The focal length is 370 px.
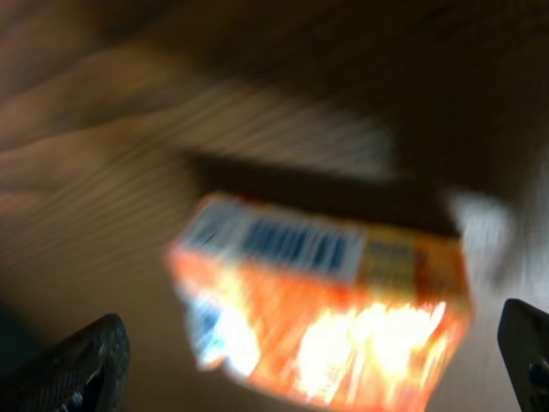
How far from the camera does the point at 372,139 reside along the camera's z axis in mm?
84

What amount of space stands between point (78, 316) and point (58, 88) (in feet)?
0.400

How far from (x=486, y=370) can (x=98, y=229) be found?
14.2cm

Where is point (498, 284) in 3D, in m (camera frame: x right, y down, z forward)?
(0.060, 0.021, 0.094)

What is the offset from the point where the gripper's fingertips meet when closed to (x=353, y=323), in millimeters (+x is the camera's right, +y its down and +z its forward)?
(11, -7, -8)

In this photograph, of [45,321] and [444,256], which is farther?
[45,321]

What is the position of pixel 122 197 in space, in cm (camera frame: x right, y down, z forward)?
(-4.9, -0.3, 12.6)

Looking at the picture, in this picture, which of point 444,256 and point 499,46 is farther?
point 444,256

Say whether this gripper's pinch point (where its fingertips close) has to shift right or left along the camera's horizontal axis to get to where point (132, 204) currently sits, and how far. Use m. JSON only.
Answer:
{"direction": "left", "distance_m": 0.054}

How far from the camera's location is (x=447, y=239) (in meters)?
0.092

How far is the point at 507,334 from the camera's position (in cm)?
8.8

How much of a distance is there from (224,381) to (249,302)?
0.100m

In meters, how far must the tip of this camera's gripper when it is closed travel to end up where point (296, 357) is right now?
0.009

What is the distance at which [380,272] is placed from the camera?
85mm

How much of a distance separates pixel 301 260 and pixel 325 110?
0.117 feet

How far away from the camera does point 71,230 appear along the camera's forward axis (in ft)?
0.483

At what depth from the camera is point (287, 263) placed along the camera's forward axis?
3.48 inches

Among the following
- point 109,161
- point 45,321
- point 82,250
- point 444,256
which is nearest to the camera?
point 444,256

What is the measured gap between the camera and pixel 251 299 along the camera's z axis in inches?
3.76

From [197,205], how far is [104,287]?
7.6cm

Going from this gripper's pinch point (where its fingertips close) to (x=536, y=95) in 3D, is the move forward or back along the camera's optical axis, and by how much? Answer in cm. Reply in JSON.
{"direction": "back", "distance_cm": 2.8}

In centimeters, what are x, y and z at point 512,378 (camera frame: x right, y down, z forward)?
(5.9, 4.2, 8.6)

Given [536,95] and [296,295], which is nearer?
[536,95]

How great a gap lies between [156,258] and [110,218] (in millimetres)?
21

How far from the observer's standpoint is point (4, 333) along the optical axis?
0.720ft

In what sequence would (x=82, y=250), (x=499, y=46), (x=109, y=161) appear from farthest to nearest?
(x=82, y=250)
(x=109, y=161)
(x=499, y=46)

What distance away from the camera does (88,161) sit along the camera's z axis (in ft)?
0.401
